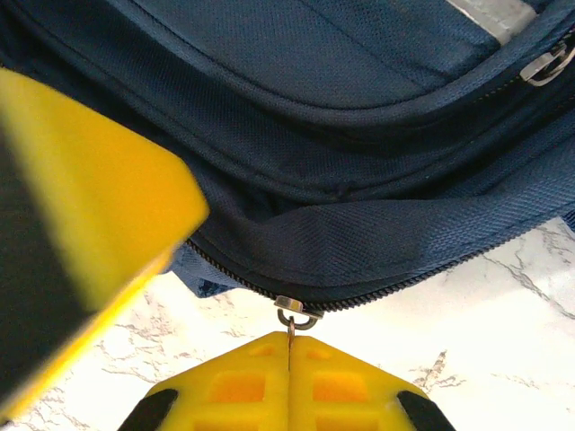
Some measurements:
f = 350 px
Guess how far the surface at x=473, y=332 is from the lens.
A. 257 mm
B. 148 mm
B

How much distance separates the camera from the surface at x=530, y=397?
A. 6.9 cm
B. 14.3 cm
B

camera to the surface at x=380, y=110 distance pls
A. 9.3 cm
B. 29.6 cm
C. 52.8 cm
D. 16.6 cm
A

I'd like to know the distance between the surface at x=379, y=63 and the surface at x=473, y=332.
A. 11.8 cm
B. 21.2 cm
A

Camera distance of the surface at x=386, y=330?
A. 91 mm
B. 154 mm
B

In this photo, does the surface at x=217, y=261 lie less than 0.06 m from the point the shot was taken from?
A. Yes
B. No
B

